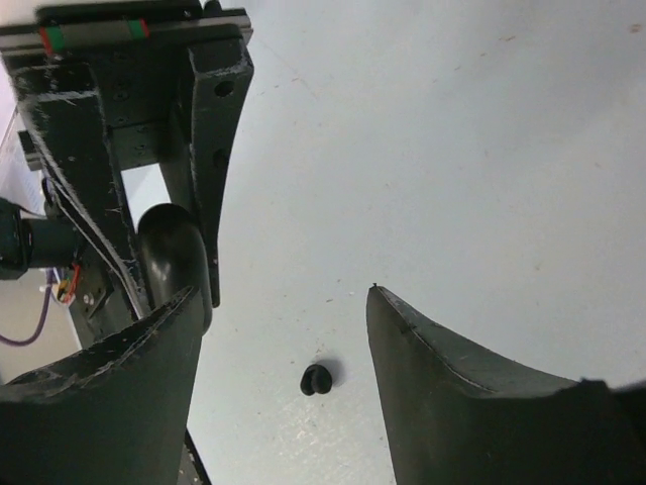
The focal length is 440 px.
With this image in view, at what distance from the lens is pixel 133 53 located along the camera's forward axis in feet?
0.43

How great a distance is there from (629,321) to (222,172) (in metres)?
0.21

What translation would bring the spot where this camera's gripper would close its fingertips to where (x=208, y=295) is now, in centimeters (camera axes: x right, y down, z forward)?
(-3.6, 0.5, 3.3)

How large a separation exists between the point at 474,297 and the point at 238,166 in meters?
0.23

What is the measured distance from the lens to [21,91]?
0.11m

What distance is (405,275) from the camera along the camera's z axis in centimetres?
29.5

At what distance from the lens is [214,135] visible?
6.30 inches

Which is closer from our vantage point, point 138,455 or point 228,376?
point 138,455

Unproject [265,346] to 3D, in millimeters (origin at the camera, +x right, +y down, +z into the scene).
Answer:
(-49, 87, 363)

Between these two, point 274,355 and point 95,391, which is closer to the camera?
point 95,391

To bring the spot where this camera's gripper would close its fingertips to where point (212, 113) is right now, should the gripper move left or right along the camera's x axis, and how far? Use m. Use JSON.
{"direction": "left", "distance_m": 0.026}

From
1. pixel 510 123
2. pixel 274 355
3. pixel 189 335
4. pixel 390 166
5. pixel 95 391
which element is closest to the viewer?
pixel 95 391

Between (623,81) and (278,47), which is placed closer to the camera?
(623,81)

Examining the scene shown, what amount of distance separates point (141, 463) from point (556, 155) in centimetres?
24.9

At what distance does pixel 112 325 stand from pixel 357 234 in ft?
1.13

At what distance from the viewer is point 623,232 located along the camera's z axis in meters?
0.23

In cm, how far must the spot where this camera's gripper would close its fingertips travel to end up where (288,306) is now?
20.4

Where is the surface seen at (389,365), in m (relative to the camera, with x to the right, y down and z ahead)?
(0.017, 0.032, 0.116)

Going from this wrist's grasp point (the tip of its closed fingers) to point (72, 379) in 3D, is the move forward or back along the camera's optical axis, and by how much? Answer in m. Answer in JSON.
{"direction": "back", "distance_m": 0.082}

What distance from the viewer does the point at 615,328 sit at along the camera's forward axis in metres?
0.23

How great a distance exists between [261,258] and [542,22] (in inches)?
9.78

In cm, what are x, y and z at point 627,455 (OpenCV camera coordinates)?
(2.8, 2.0, 4.2)

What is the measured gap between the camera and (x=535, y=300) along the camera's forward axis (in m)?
0.25

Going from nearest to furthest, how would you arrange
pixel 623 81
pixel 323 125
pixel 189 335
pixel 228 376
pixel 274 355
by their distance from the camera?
pixel 189 335 → pixel 623 81 → pixel 323 125 → pixel 274 355 → pixel 228 376

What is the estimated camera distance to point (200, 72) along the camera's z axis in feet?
0.44

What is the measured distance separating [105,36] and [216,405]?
0.35 metres

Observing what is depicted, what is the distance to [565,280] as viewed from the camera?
24.4 centimetres
